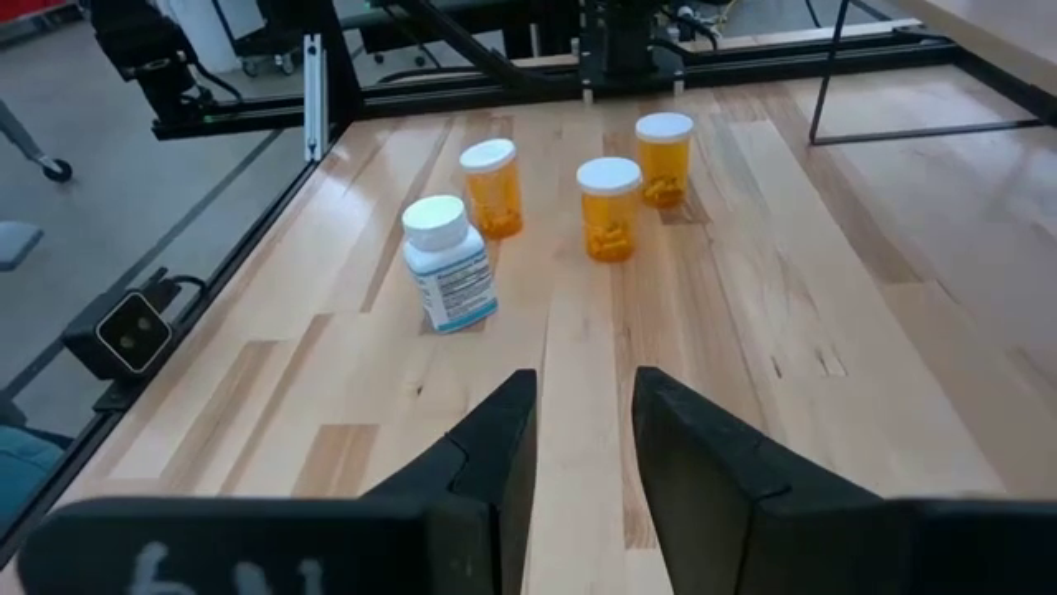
<question>Is the white cap @ (611, 174) the wrong answer to 'which is more to the right in this image, the white cap @ (611, 174) or the white bottle @ (446, 255)?'</question>
<answer>no</answer>
<question>Listing the white cap @ (611, 174) and the white bottle @ (446, 255) by position from left to right, someone accidentally reversed the order. Which ended up last, the white cap @ (611, 174) or the white bottle @ (446, 255)?</question>
<answer>the white bottle</answer>
